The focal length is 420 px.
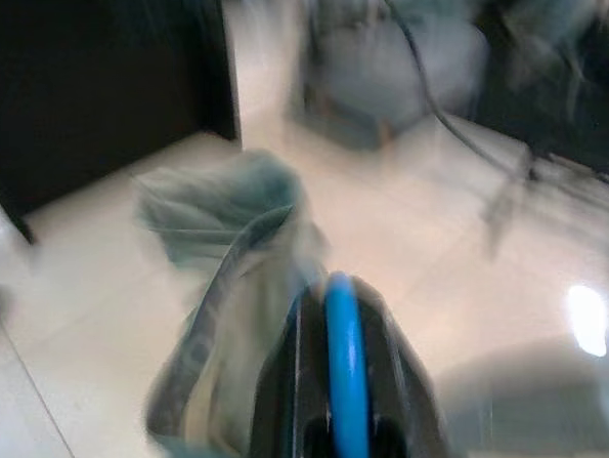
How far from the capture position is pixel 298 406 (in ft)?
0.238

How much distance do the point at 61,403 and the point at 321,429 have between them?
879mm

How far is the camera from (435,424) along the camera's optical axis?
2.57 inches

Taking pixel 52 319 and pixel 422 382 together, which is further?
pixel 52 319

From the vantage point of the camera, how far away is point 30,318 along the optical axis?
2.740 ft

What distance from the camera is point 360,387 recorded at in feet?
0.220

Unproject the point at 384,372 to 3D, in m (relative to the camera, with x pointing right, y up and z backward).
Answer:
(0.013, -0.024, -0.070)

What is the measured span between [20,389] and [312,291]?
92.2 cm

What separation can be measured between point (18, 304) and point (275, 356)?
0.980 meters

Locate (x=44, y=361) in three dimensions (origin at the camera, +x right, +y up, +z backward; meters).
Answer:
(-0.510, -0.258, -0.796)

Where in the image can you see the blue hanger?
(344,378)

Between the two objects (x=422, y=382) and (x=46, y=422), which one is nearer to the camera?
(x=422, y=382)

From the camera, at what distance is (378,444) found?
0.212 feet

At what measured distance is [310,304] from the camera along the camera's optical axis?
0.283ft

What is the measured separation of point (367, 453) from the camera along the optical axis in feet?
0.206

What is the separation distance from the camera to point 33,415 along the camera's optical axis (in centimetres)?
75.2
